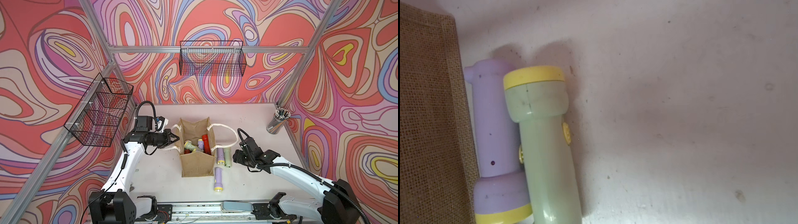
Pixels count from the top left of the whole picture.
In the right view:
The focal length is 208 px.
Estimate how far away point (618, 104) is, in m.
0.17
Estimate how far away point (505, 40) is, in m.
0.20
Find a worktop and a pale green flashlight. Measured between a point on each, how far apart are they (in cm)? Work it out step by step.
Worktop: pixel (728, 95), depth ≈ 14.5 cm
Pale green flashlight: pixel (544, 160), depth ≈ 15.0 cm
Gap across the image ≈ 13.6 cm
Depth gap = 15.0 − 14.5 = 0.5 cm
Distance = √(gap across the image² + depth gap²) = √(13.6² + 0.5²) = 13.6 cm
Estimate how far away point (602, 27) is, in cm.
16.9
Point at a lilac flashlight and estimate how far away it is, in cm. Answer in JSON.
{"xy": [495, 133], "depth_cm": 15.9}
